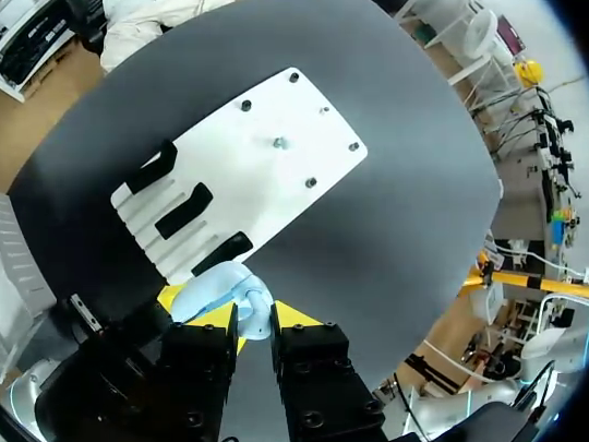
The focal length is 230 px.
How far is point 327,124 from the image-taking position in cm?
28.1

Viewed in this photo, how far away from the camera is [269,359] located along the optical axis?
0.260 metres

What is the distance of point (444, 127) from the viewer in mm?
362

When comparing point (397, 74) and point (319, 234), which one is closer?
point (319, 234)

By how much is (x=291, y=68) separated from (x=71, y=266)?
1.340 ft

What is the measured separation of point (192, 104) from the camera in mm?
242

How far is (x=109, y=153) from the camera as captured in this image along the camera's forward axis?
21.2 centimetres

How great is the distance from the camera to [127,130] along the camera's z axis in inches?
8.62

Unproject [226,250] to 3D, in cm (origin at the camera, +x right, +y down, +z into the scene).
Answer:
(-6.7, 2.9, 22.0)

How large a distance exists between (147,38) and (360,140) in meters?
0.713

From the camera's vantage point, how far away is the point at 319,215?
27.9 cm

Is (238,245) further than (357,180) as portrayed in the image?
No

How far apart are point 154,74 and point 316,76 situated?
0.759ft

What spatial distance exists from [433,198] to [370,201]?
0.139 meters

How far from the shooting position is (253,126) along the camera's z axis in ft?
0.838

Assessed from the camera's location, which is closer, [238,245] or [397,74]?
[238,245]

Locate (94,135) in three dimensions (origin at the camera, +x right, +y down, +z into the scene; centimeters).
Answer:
(-26.0, -11.7, 20.5)

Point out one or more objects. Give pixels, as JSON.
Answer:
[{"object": "case", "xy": [216, 291]}]
